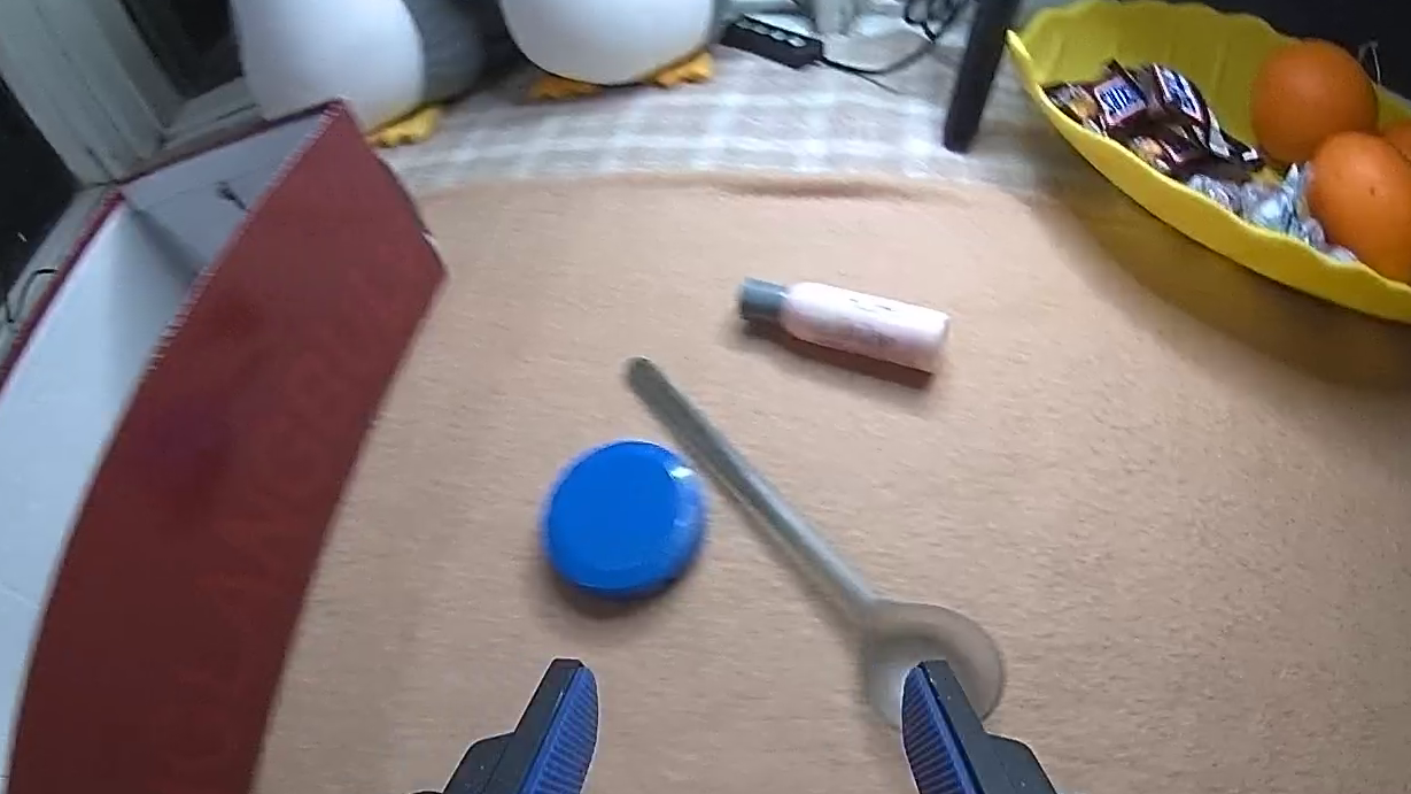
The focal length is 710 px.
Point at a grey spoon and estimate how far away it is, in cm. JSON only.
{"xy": [900, 636], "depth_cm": 19.3}
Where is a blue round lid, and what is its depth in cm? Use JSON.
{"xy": [626, 516], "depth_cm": 20.8}
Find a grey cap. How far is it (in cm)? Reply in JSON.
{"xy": [759, 298], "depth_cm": 23.9}
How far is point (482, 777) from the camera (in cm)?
8.4
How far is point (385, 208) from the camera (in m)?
0.236
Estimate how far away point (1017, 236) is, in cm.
25.8
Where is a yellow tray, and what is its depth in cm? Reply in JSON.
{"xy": [1065, 44], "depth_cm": 26.4}
